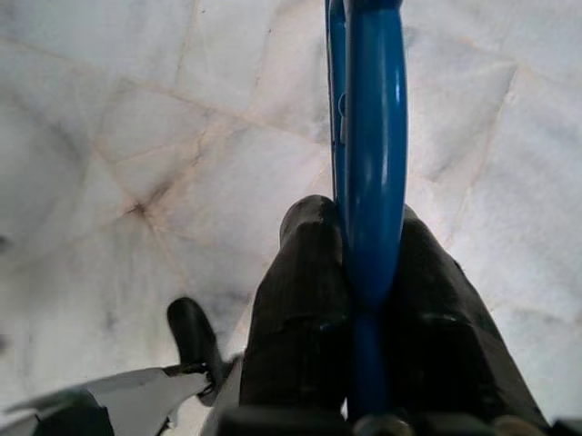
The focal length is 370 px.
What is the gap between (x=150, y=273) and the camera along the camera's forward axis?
65.9 cm

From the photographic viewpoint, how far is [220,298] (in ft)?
2.14

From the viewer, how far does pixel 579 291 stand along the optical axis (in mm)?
640

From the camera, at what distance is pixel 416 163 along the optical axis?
660 millimetres

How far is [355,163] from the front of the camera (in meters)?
0.06

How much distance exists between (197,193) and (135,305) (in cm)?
23.1

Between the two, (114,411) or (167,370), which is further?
(167,370)

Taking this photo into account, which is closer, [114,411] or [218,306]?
[114,411]

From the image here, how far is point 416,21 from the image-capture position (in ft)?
2.23

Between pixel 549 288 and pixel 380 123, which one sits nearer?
pixel 380 123

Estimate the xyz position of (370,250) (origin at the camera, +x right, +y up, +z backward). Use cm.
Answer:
(1.3, -0.6, -6.0)

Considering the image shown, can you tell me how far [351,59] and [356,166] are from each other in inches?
0.73

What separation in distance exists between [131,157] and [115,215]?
11.1 cm

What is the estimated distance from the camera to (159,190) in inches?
26.36

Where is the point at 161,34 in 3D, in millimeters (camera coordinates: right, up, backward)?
(-241, 331, -684)

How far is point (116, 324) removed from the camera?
662 millimetres

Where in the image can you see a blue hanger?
(368,136)

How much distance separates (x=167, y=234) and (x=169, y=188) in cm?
8.4
